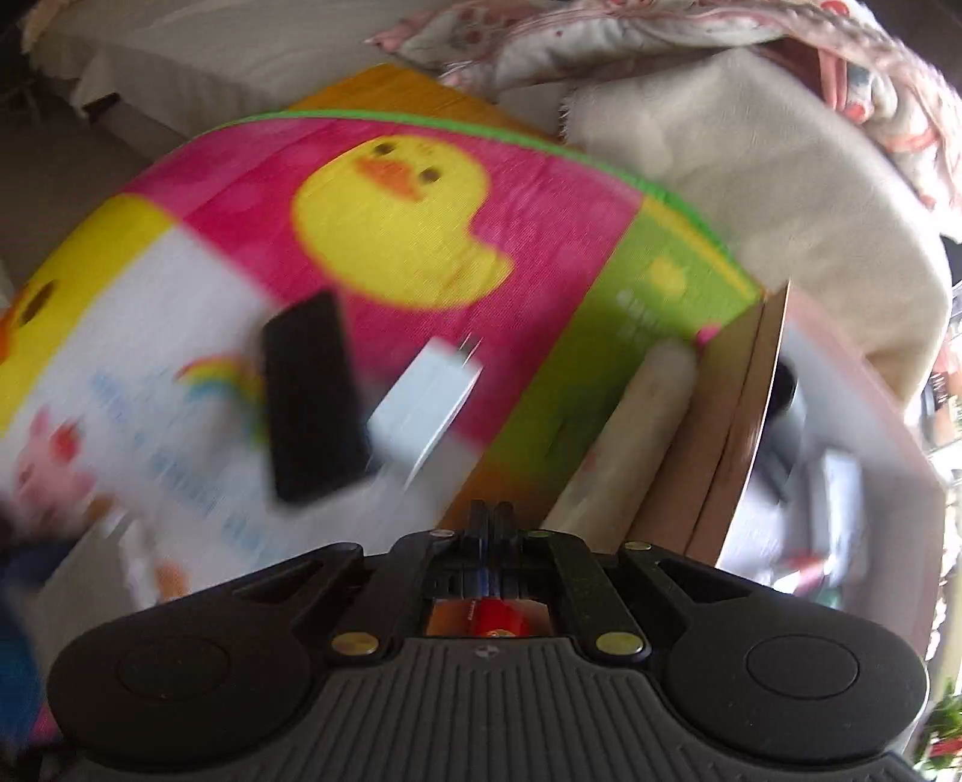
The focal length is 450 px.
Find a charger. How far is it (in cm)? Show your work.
Location: (427, 402)
Edges: (395, 382), (452, 421)
Size in the image = √((452 − 395)² + (421 − 382)²) = 69 px
True size ≈ 2.4 cm
Depth = focal length × true size ÷ size in the image = 450 × 2.4 ÷ 69 = 15.7 cm
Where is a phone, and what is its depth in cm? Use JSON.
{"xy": [313, 396], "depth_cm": 15.8}
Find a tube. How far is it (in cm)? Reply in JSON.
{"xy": [626, 434], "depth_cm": 17.1}
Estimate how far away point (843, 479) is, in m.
0.203
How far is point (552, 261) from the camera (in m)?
0.226
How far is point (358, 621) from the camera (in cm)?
6.1
